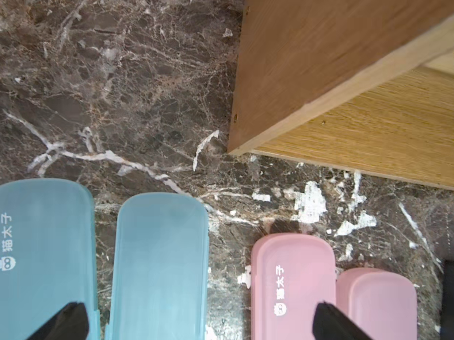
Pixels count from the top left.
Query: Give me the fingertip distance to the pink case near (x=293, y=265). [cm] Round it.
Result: 14 centimetres
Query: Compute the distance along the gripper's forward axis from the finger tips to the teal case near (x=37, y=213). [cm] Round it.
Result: 9 centimetres
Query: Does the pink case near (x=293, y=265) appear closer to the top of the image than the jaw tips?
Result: yes
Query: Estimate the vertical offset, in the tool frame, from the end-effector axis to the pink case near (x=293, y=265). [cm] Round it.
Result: 7 centimetres down
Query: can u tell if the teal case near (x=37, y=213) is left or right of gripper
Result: left
